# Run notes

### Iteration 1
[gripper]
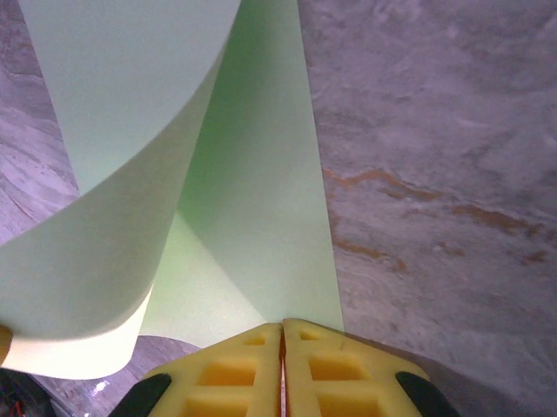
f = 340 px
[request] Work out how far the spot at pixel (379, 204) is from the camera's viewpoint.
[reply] 0.066 meters
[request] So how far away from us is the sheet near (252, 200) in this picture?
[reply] 0.084 meters
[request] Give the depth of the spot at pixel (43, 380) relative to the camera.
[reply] 0.313 meters

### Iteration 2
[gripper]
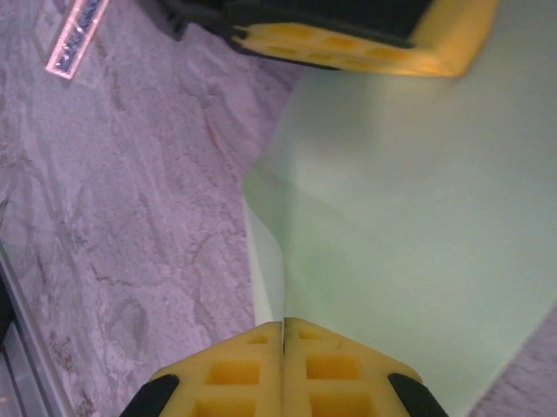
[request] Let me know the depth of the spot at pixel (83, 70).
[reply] 0.248 meters
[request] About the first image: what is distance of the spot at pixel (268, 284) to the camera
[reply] 0.091 meters
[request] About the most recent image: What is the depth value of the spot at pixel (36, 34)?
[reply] 0.262 meters
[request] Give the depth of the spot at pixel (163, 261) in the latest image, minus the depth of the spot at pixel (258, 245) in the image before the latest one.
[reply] 0.078 meters
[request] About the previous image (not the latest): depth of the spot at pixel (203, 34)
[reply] 0.076 meters
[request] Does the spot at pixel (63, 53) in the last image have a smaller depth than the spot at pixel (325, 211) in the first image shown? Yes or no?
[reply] no
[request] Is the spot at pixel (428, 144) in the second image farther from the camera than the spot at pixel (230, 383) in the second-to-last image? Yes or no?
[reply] yes
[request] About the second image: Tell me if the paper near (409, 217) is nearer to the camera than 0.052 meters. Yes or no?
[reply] no
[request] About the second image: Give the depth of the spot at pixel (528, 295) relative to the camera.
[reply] 0.082 meters
